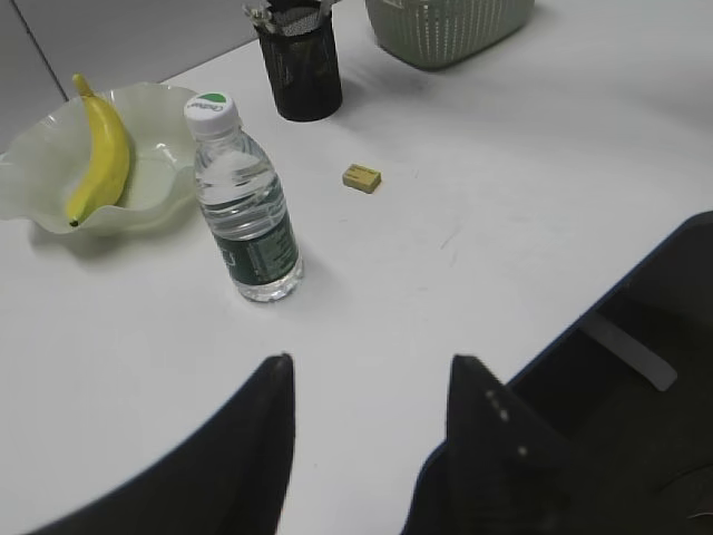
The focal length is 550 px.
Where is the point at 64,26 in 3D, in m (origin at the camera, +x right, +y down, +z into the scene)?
(-0.318, -0.239, 0.600)

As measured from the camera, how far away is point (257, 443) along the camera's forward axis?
87mm

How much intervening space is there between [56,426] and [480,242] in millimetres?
352

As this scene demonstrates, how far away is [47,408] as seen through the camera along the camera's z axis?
0.401 meters

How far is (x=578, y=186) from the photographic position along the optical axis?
19.62 inches

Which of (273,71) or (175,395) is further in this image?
(273,71)

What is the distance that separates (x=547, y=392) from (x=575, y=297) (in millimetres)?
787

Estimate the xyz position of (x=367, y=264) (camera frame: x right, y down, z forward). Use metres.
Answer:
(0.009, 0.015, 0.462)

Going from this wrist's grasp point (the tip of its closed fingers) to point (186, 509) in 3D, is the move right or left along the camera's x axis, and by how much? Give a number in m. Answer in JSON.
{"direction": "left", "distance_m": 0.023}

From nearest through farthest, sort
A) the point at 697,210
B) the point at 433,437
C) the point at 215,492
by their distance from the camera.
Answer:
1. the point at 215,492
2. the point at 433,437
3. the point at 697,210

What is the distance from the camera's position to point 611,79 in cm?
60.2

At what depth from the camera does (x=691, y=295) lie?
3.838ft

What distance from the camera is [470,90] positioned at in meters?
0.616

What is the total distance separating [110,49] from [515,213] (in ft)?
1.633

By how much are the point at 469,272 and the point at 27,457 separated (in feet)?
1.137

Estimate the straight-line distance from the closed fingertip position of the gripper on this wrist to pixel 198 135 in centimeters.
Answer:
25.9

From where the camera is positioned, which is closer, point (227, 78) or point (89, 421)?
point (89, 421)

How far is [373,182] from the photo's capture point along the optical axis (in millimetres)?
515

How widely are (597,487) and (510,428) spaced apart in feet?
0.056

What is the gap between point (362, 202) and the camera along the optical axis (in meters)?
0.514

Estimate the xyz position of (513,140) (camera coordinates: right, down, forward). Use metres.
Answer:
(0.156, -0.106, 0.550)

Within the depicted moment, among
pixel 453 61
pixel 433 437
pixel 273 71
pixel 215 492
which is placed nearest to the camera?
pixel 215 492

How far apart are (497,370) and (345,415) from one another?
0.110m

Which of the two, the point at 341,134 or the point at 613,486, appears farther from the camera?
the point at 341,134

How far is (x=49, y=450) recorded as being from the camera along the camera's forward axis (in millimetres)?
379

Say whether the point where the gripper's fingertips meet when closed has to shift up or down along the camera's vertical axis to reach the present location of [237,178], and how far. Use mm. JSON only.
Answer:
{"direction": "up", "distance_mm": 79}

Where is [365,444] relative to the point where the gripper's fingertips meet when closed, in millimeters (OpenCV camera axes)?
(3, 94, 240)
